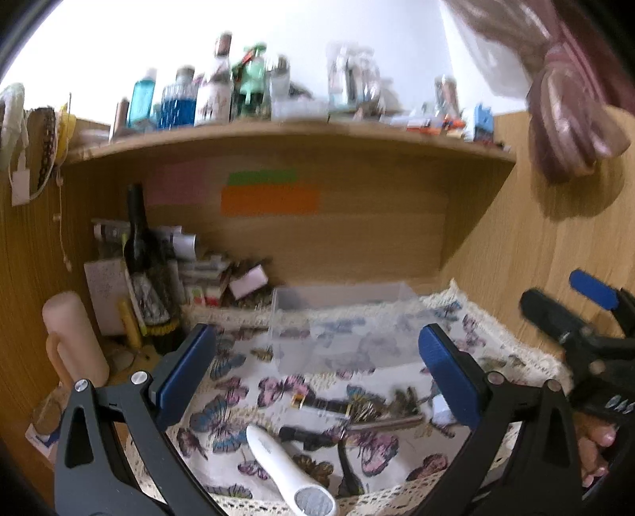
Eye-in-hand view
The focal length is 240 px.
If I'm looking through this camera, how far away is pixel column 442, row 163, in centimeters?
~50.0 centimeters
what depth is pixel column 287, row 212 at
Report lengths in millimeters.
~495 millimeters
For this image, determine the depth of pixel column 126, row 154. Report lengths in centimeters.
~24.8 centimeters
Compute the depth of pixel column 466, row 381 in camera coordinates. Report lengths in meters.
~0.063 meters
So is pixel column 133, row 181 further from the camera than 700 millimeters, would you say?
no
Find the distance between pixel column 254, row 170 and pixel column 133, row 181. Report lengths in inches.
~11.5 inches
